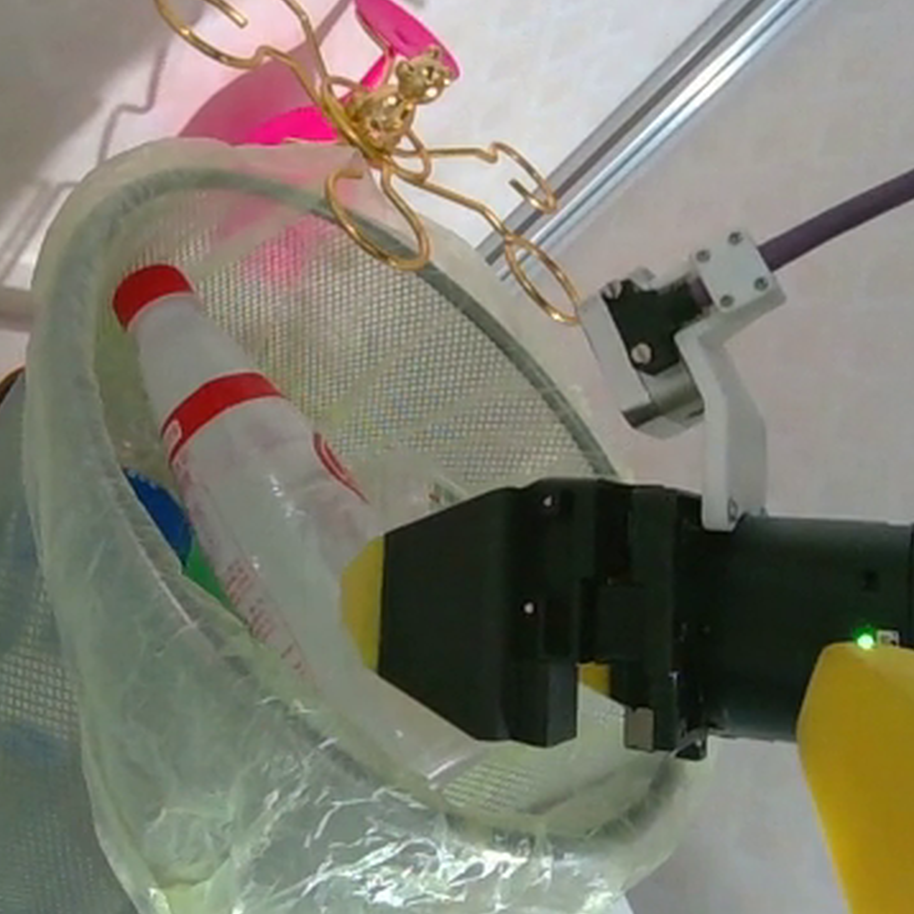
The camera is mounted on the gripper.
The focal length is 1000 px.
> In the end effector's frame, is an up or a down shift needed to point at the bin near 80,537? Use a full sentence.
To aim directly at the bin near 80,537, the end effector must shift, in its own frame, down.
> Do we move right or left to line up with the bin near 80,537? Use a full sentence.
From the hand's current position, the bin near 80,537 is to the left.
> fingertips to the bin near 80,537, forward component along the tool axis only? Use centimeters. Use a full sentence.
Measured along the approach axis, the fingertips are short of the bin near 80,537 by 12.4 cm.
